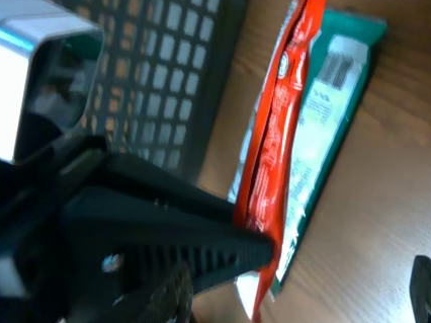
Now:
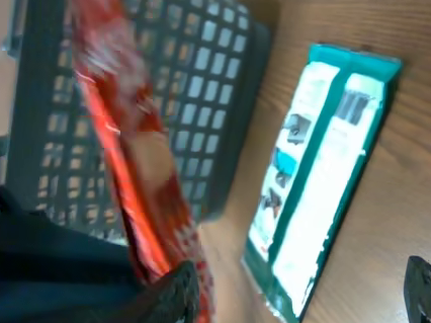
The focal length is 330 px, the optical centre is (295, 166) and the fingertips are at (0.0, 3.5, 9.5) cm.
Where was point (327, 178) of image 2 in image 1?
[309, 144]
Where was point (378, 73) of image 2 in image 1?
[363, 35]
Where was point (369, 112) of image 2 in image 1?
[353, 76]
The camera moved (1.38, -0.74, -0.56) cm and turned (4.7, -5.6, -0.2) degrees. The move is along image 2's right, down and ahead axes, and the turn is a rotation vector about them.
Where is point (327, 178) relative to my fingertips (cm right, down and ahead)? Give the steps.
Same point in image 1: (309, 144)
Lens distortion: small
Corrected for the turn = (309, 144) rotated by (-4.7, 5.6, 0.2) degrees = (342, 171)
Parallax in x = 342 - 327 = 15 px
Pixels from centre = 342 - 295 = 47 px
Depth = (focal length · move right - pixels from centre · move ahead) / parallax = (330 · 1.38 - 47 · (-0.56)) / 15 = (455.4 - (-26.32)) / 15 = 481.72 / 15 = 32.1 cm
Right of the camera = (x - centre x) · depth / focal length = (327 - 295) · 32.1 / 330 = 3.1 cm
Down from the camera = (y - centre y) · depth / focal length = (178 - 166) · 32.1 / 330 = 1.2 cm
From the fingertips = (right, down, depth) - fingertips = (3.1, 1.2, 32.1) - (0.0, 3.5, 9.5) = (3.1, -2.3, 22.6) cm
Would the fingertips close on that exact spot? no
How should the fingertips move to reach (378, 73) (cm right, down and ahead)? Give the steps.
Same point in image 1: (363, 35)
Lens distortion: small
Corrected for the turn = (363, 35) rotated by (-4.7, 5.6, 0.2) degrees = (395, 63)
Parallax in x = 395 - 378 = 17 px
Pixels from centre = 395 - 295 = 100 px
Depth = (focal length · move right - pixels from centre · move ahead) / parallax = (330 · 1.38 - 100 · (-0.56)) / 17 = (455.4 - (-56)) / 17 = 511.4 / 17 = 30.1 cm
Right of the camera = (x - centre x) · depth / focal length = (378 - 295) · 30.1 / 330 = 7.6 cm
Down from the camera = (y - centre y) · depth / focal length = (73 - 166) · 30.1 / 330 = -8.5 cm
From the fingertips = (right, down, depth) - fingertips = (7.6, -8.5, 30.1) - (0.0, 3.5, 9.5) = (7.6, -12.0, 20.6) cm
Would the fingertips close on that exact spot? no
